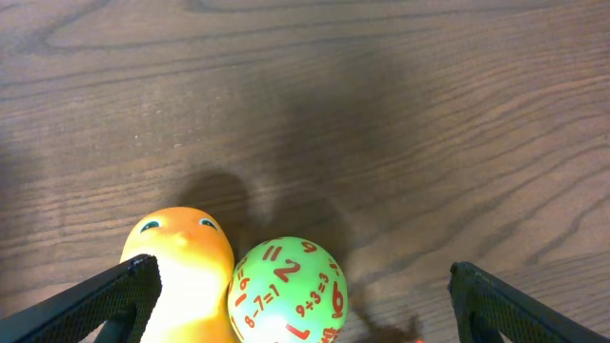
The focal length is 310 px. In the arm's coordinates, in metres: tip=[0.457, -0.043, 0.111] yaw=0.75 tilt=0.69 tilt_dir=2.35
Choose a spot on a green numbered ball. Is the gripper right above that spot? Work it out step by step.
Green numbered ball: pixel (287, 300)
Spot straight below the gripper: (305, 272)
Error right in the image: about -0.009 m
Error up in the image: about -0.012 m
Image right, in the arm's axes = (cos(yaw), sin(yaw)) = (cos(0.75), sin(0.75)) = (0.732, 0.682)
Image up, in the arm's axes = (-sin(yaw), cos(yaw)) = (-0.682, 0.732)
Move = error right * image right + error up * image up = -0.009 * (0.732, 0.682) + (-0.012) * (-0.682, 0.732) = (0.002, -0.015) m
New position = tip + move = (0.457, -0.043) + (0.002, -0.015) = (0.459, -0.058) m
Distance to move = sqrt(0.002^2 + (-0.015)^2) = 0.015 m
Lined up (within 0.02 m)? 0.015 < 0.02, so yes
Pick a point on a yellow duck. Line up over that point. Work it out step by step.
Yellow duck: pixel (178, 234)
Spot straight below the gripper: (305, 272)
Error right in the image: about -0.064 m
Error up in the image: about 0.018 m
Image right, in the arm's axes = (cos(yaw), sin(yaw)) = (cos(0.75), sin(0.75)) = (0.732, 0.682)
Image up, in the arm's axes = (-sin(yaw), cos(yaw)) = (-0.682, 0.732)
Move = error right * image right + error up * image up = -0.064 * (0.732, 0.682) + 0.018 * (-0.682, 0.732) = (-0.059, -0.030) m
New position = tip + move = (0.457, -0.043) + (-0.059, -0.030) = (0.398, -0.073) m
Distance to move = sqrt((-0.059)^2 + (-0.030)^2) = 0.066 m
Lined up before moving (within 0.02 m)? 0.066 >= 0.02, so no
